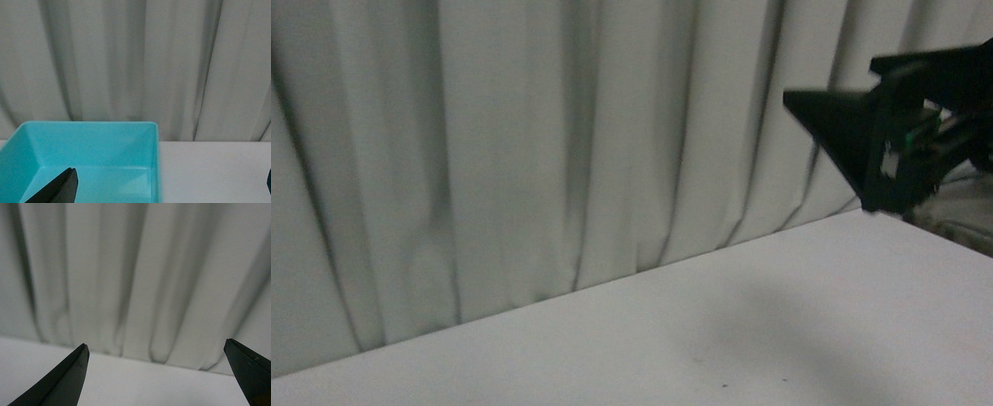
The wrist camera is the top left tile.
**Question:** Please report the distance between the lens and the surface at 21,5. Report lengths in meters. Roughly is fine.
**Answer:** 0.40 meters

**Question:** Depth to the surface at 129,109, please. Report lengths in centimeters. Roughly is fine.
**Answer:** 51 centimeters

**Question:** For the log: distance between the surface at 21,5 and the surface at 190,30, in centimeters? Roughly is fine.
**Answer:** 28 centimeters

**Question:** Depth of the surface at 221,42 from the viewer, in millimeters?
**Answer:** 409 millimeters

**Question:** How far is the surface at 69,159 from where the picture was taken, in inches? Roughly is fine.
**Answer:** 18 inches

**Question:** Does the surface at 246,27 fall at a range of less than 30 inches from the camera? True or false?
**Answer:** true

